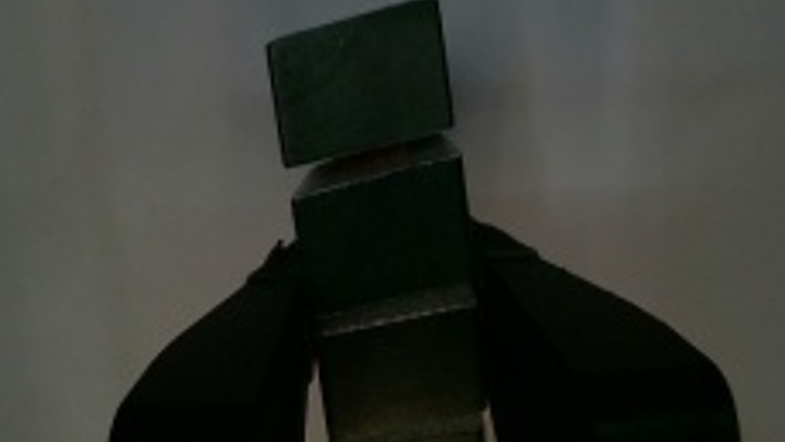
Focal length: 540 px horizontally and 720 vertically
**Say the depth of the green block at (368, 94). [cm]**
It's 9.5 cm away.

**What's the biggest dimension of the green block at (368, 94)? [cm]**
It measures roughly 3.0 cm.

